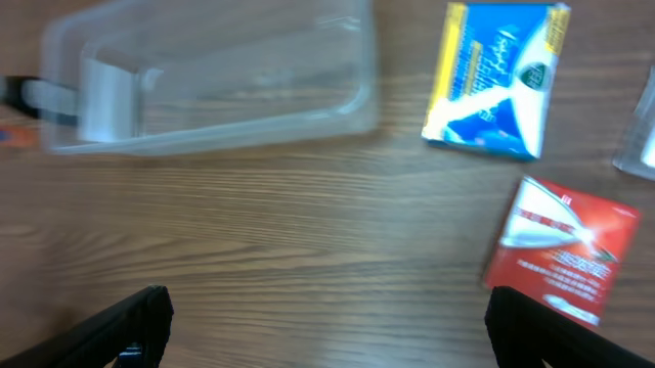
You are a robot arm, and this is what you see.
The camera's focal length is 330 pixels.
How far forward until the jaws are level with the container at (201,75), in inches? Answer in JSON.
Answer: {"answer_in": 13}
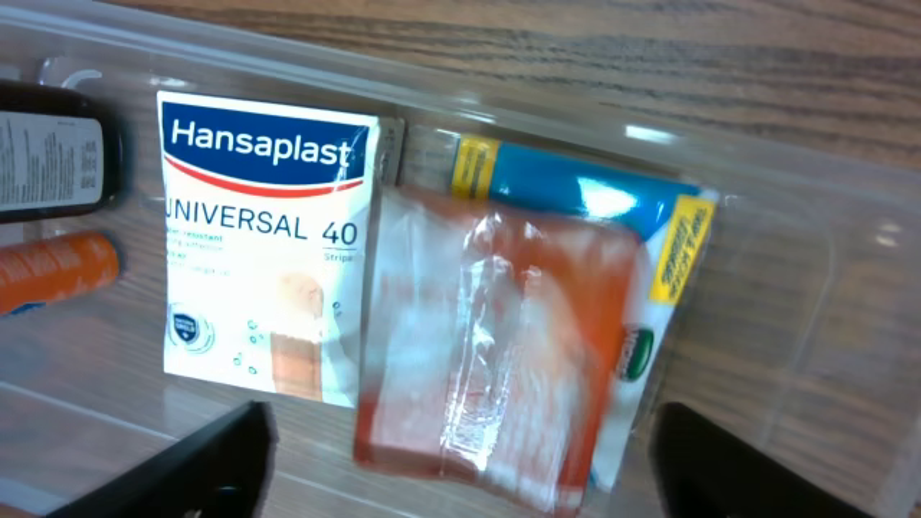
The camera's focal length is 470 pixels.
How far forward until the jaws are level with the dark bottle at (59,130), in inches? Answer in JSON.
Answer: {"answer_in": 4}
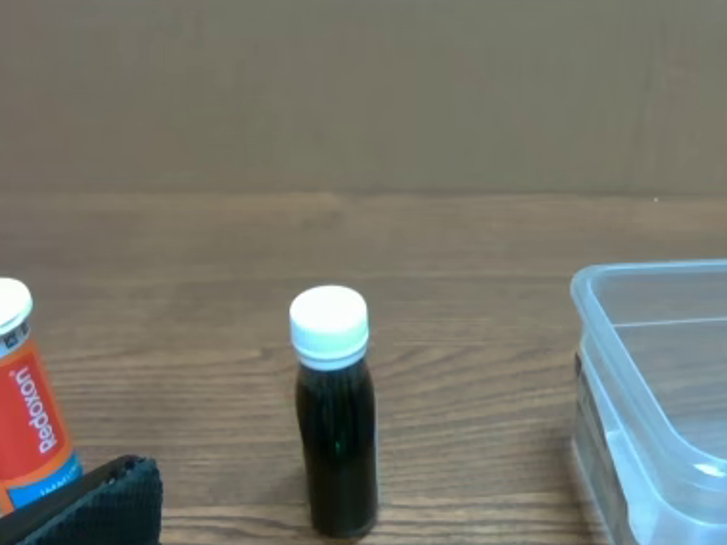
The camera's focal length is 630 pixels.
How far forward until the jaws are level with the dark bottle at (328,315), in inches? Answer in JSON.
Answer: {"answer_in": 5}
